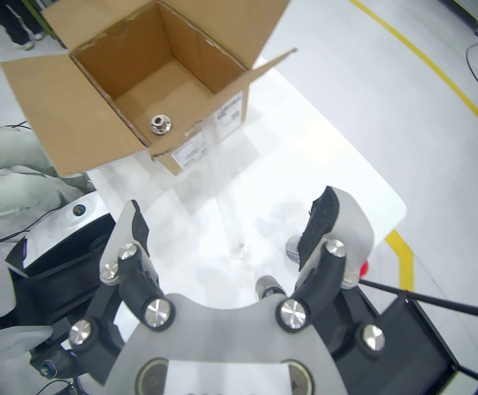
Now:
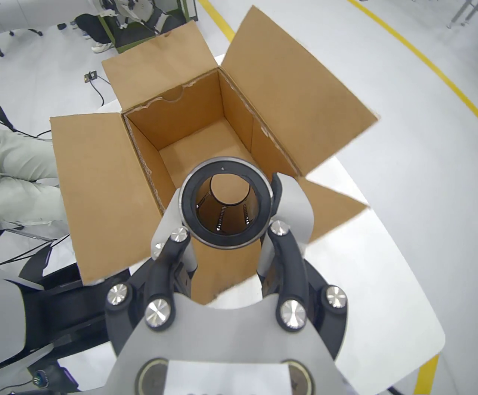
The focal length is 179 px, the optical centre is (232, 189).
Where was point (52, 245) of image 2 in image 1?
[26, 237]
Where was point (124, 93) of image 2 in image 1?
[68, 35]
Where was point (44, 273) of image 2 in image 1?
[25, 265]
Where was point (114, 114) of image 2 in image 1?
[62, 55]
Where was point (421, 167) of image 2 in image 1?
[369, 102]
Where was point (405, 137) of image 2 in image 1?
[351, 78]
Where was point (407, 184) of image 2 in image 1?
[359, 118]
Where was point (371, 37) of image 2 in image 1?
out of view
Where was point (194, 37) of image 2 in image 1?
out of view
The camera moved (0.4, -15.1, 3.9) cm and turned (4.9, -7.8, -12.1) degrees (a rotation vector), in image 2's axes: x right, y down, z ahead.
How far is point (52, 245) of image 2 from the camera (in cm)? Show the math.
Same point in image 1: (26, 237)
Lens distortion: too large to triangulate
Depth by eye ≈ 68.1 cm
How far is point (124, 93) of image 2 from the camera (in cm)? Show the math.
Same point in image 1: (68, 35)
Lens distortion: too large to triangulate
Depth by eye ≈ 36.0 cm
